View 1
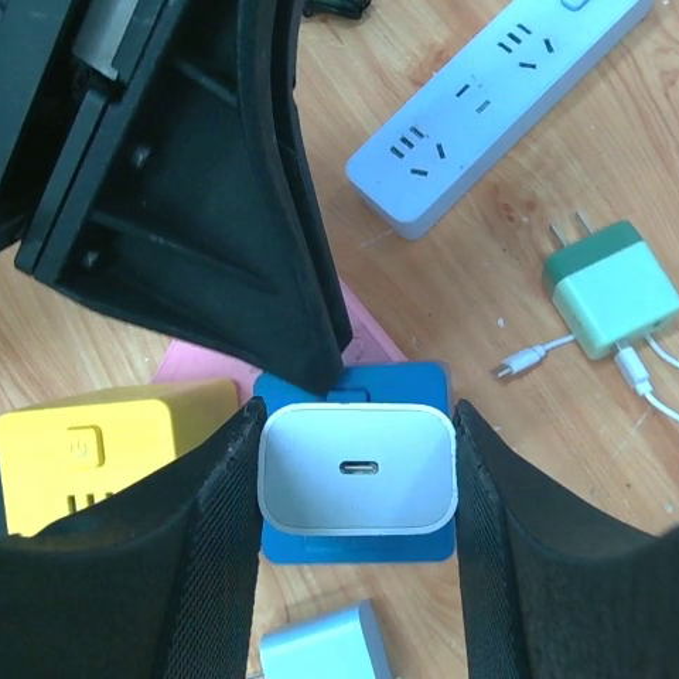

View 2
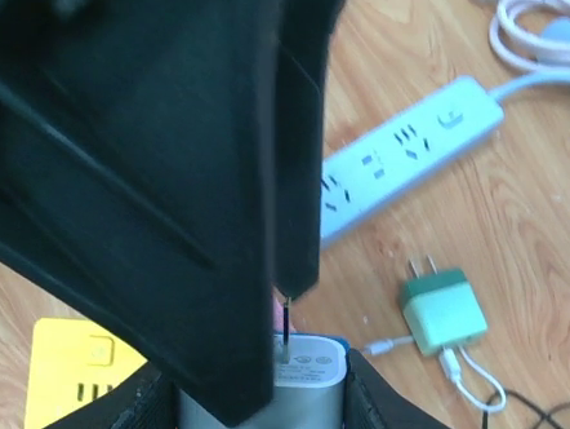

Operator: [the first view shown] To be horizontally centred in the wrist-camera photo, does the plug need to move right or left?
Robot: left
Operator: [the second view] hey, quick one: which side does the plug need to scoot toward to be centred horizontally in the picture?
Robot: left
